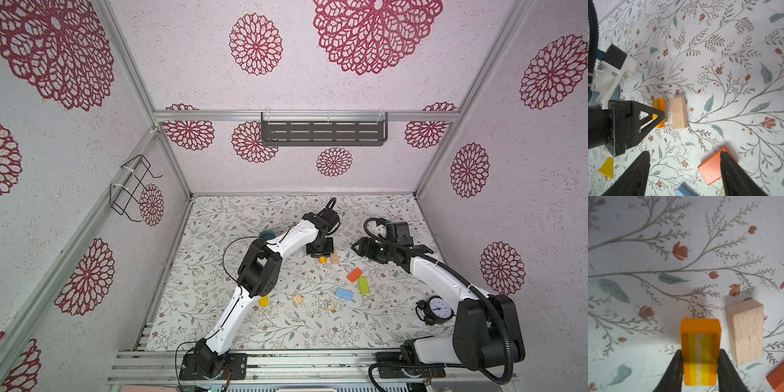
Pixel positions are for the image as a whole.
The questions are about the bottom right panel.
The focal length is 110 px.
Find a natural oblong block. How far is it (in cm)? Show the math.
Position in the image: (747, 332)
Opposite edges: (743, 301), (751, 361)
Size in the image = √((751 - 743)² + (361 - 301)²) = 61 px
True size ≈ 6.1 cm
Distance = focal length × true size / size in the image = 110 × 6.1 / 61 = 11.0 cm
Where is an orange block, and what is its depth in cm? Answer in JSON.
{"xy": [699, 348], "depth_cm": 7.9}
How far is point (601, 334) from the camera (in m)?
0.088
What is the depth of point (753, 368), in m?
0.144
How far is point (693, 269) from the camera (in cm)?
8.7
